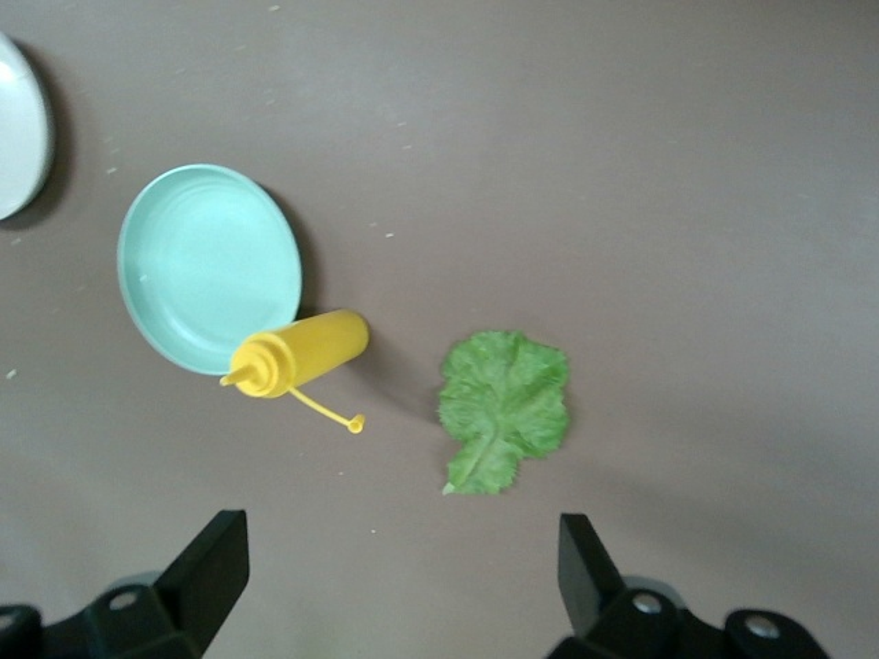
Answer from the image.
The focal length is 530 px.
**Question:** Could you tell me the width of the green lettuce leaf?
**Answer:** Best guess: 112 millimeters.

**Question:** Find the real distance, not the image one, between the yellow squeeze bottle @ (294, 352) and the mint-green plate @ (206, 268).
**Answer:** ~211 millimeters

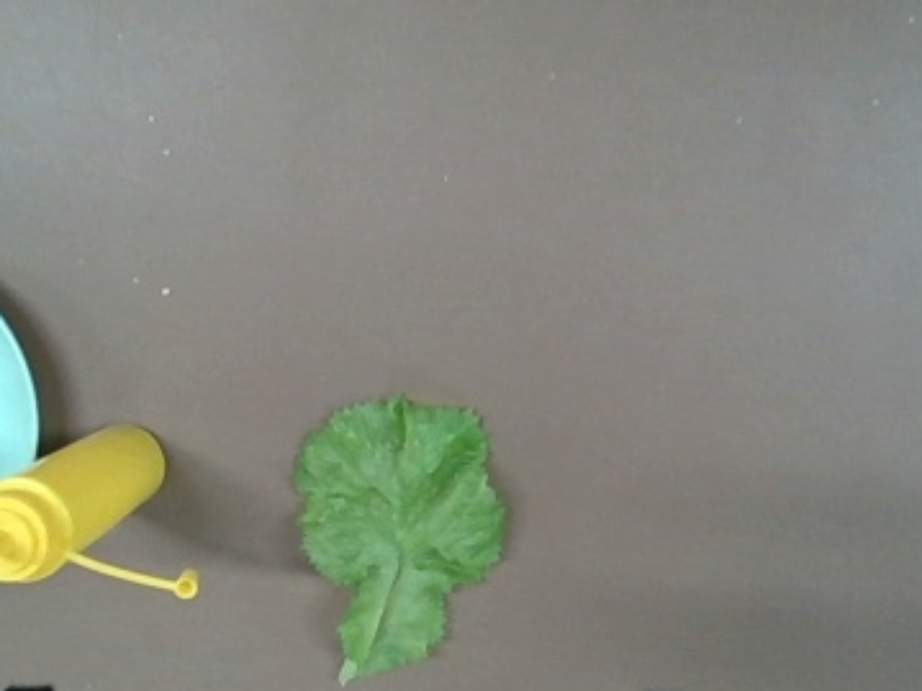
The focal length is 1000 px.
**Question:** Could you tell me the width of the ruffled green lettuce leaf?
**Answer:** Best guess: 110 millimeters.

**Question:** Find the real distance, not the image one, between the yellow squeeze bottle @ (65, 499) and the ruffled green lettuce leaf @ (399, 517).
**Answer:** ~187 millimeters

